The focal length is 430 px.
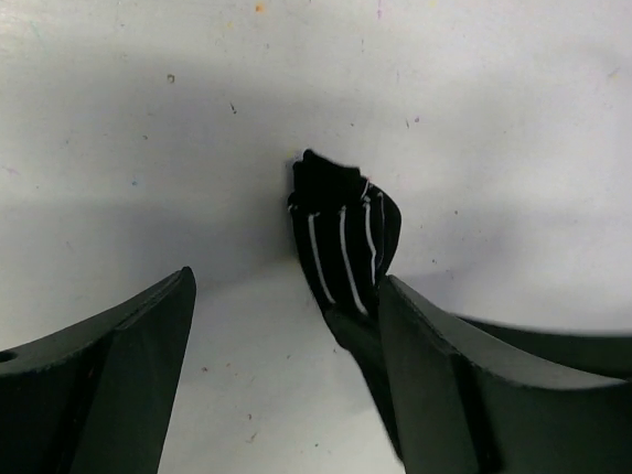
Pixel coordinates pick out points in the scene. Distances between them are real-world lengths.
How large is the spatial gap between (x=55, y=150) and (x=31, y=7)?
4.3 centimetres

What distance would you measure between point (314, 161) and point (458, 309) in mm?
160

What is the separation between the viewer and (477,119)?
0.244 m

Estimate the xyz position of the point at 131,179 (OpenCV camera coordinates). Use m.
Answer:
(-0.068, -0.021, 0.156)

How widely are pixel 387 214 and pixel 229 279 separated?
8.2cm

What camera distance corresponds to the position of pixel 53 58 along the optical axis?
0.433 feet

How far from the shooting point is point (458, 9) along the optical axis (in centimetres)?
21.3

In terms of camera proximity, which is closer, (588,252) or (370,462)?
(370,462)

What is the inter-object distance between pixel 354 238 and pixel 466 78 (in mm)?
114

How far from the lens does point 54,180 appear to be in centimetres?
14.3

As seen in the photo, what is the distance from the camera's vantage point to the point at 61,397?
6.8 cm

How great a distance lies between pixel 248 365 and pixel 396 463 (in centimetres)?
16.7

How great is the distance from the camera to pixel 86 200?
150 mm

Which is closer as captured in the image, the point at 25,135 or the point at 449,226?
the point at 25,135

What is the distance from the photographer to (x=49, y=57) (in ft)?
0.431

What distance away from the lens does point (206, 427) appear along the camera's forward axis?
0.210 m

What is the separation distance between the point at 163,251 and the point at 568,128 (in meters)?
0.275

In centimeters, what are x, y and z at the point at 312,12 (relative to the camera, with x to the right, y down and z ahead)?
(-0.1, -9.1, 17.3)

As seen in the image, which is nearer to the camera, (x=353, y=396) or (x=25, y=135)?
(x=25, y=135)

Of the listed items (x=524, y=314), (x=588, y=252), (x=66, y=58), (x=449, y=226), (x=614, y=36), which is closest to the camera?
(x=66, y=58)

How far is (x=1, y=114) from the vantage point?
129 millimetres

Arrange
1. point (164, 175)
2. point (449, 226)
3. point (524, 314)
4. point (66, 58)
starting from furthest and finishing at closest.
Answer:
point (524, 314), point (449, 226), point (164, 175), point (66, 58)

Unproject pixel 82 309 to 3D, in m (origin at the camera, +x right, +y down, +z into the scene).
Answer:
(-0.089, 0.027, 0.161)
